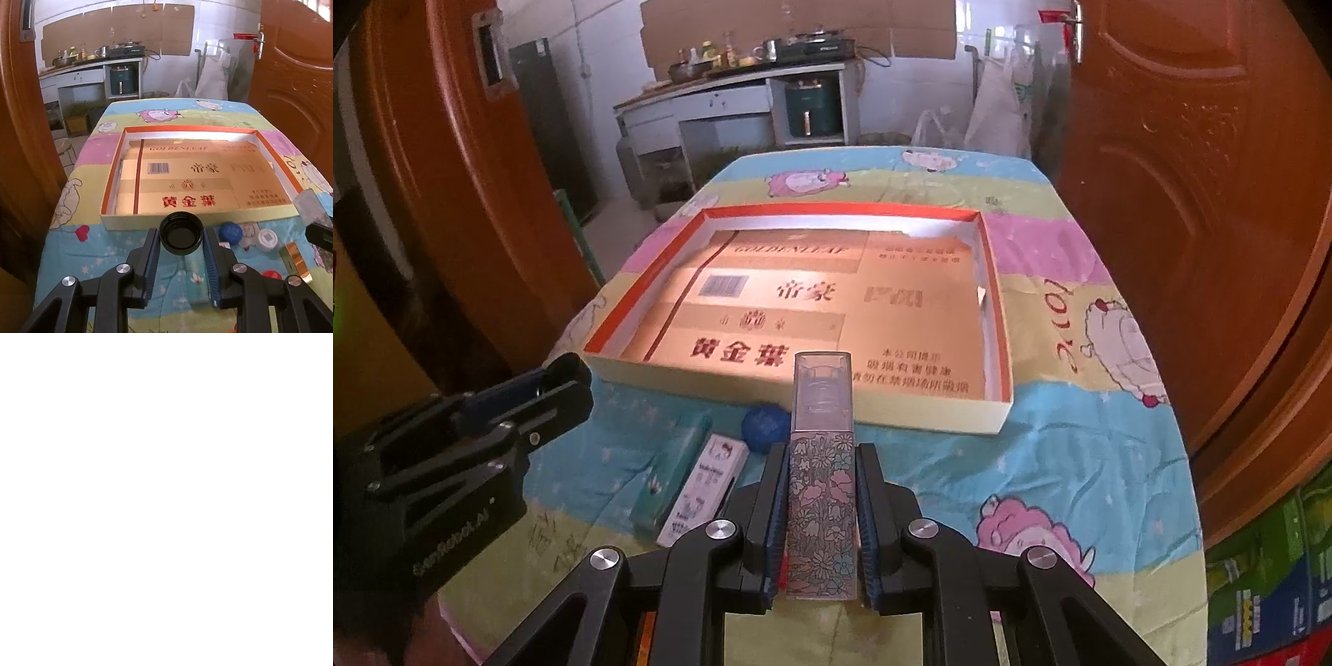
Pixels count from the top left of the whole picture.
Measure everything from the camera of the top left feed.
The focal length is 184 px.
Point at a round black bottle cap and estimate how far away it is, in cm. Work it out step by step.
Position in the image: (181, 240)
Edges: (181, 211), (181, 255)
Span in the image = 255 − 211 = 44 px
True span ≈ 3.1 cm
Distance from the camera = focal length × true span / span in the image = 184 × 3.1 / 44 = 13.0 cm
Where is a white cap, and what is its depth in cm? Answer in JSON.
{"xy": [266, 240], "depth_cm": 20.9}
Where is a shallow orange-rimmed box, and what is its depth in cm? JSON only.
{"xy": [279, 159], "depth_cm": 31.6}
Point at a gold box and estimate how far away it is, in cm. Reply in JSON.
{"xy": [297, 260], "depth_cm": 18.1}
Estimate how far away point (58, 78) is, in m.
1.196
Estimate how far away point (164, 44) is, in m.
1.568
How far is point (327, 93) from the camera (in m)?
0.465
